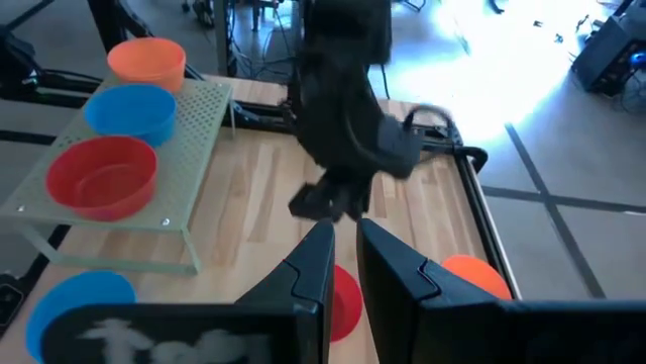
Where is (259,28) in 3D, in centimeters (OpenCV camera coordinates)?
(-52.3, -129.3, 278.7)

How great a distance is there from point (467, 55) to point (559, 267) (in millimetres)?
2191

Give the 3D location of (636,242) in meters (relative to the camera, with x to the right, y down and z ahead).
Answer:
(1.772, 0.344, 1.830)

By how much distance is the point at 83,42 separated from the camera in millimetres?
2273

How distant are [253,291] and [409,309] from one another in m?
0.031

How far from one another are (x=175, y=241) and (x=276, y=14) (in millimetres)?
2945

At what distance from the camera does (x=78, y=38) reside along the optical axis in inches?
90.18

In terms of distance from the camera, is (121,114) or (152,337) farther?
(121,114)

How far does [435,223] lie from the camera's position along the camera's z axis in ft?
2.110

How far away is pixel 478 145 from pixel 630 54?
180.6 cm

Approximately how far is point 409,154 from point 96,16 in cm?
58.2

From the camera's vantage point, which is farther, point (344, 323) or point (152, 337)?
point (344, 323)

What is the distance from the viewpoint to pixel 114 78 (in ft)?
1.839

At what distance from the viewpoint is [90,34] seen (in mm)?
2351

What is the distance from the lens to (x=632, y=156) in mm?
2377

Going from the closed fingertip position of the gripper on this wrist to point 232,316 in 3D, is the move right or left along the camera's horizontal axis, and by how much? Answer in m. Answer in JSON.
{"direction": "left", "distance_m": 0.020}

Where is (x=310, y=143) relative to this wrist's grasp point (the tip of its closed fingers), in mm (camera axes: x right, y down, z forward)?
(-19, -48, 148)

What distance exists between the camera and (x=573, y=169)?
2187mm

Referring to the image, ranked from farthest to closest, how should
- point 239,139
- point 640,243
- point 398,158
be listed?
point 640,243 → point 239,139 → point 398,158

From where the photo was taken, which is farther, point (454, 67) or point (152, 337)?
point (454, 67)

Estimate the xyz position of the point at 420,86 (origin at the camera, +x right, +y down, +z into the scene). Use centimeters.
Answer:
(77.8, -74.2, 257.8)

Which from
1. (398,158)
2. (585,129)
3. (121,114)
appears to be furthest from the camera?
(585,129)

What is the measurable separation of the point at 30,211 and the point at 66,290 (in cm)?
11.6

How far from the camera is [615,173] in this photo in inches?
87.23

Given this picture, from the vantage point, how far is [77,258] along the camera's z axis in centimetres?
49.6

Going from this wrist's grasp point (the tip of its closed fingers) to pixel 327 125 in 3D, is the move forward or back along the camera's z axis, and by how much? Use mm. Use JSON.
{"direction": "forward", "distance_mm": 140}

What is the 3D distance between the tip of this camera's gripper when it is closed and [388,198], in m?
0.574
